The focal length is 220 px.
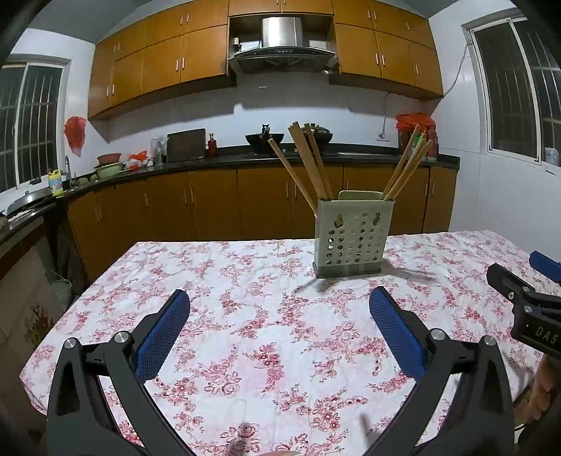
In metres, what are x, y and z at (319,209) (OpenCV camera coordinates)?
(0.062, -0.028, 0.333)

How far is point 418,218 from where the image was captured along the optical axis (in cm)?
160.1

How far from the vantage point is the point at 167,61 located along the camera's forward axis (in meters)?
1.262

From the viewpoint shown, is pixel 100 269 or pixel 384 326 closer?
pixel 384 326

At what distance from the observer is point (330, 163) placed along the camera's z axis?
145.0cm

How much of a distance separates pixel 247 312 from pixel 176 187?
1461mm

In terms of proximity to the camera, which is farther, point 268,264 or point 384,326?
point 268,264

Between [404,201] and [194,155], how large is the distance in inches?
75.28

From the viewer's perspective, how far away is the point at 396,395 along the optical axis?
0.497ft

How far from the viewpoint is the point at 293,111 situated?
181.8 centimetres

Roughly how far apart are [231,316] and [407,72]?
2205 mm

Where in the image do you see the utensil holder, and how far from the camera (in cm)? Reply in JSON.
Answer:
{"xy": [351, 237], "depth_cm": 35.0}

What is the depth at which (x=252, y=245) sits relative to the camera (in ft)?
1.655

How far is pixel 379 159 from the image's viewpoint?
1427 mm

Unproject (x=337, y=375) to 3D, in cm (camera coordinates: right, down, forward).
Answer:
(6.4, 16.4, 19.2)

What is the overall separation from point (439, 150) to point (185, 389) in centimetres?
248.2

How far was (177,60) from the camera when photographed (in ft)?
4.177

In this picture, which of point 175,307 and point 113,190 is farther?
point 113,190

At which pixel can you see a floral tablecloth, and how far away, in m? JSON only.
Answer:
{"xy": [267, 337], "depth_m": 0.254}
